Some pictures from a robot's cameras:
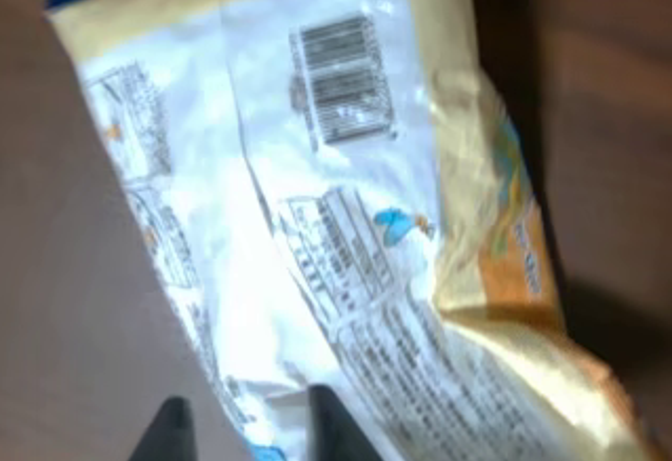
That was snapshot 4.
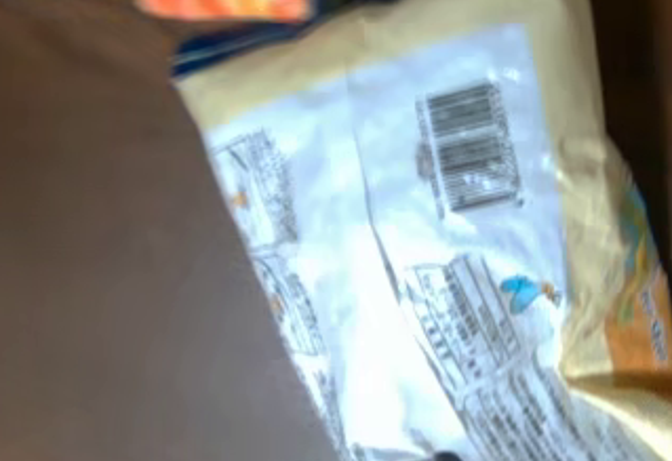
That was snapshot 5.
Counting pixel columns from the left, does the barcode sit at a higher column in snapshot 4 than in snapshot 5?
no
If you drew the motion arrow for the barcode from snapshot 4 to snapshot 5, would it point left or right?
right
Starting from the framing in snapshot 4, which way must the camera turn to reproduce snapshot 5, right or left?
left
